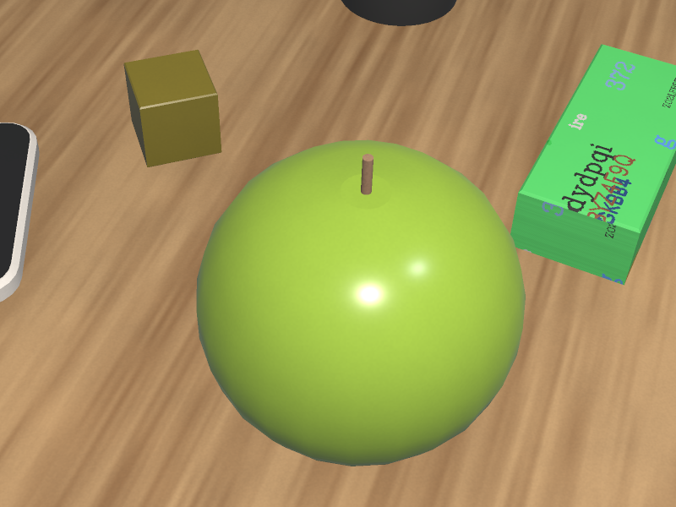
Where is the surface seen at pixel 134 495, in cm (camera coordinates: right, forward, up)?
(-5.2, 28.8, -6.2)

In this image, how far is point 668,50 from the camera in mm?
427

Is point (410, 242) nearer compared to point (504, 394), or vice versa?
point (410, 242)

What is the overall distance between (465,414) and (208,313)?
0.213 feet

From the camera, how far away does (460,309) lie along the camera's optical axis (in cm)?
25.1

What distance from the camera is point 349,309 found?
245 mm

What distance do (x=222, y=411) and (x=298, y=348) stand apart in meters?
0.067

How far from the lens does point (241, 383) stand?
261mm

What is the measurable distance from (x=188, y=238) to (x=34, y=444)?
0.084m

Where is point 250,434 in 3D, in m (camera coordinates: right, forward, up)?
(-0.023, 0.302, -0.048)

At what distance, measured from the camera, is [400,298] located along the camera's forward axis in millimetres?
246

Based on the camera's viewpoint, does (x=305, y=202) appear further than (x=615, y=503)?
No

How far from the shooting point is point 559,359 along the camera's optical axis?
12.68 inches

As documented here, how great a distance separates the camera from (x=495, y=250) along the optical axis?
0.861 ft

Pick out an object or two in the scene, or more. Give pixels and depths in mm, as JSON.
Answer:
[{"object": "box", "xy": [602, 167], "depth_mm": 344}]

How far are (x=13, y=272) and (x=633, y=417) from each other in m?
0.181

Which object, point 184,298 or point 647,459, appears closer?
point 647,459

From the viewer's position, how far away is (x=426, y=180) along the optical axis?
0.865 ft
